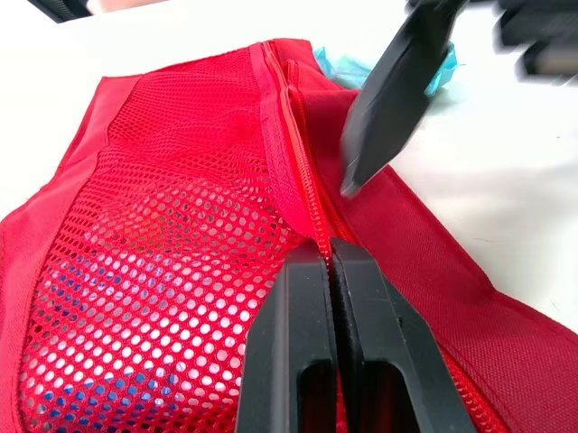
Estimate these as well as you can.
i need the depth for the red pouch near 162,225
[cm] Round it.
It's 13 centimeters away.

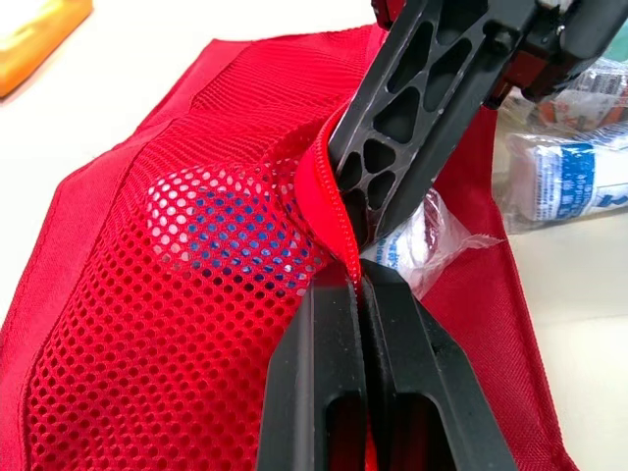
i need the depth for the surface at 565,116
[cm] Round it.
It's 18 centimeters away.

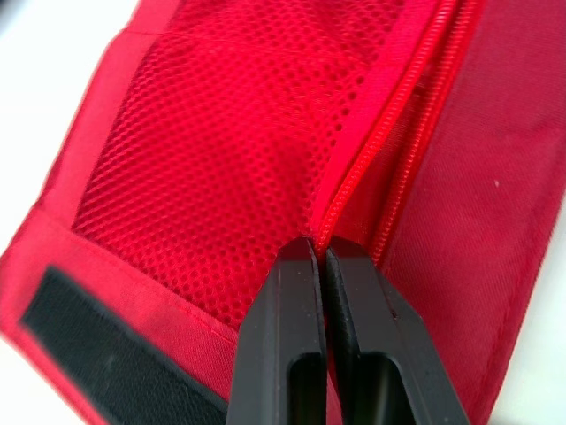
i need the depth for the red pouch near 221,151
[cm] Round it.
It's 12 centimeters away.

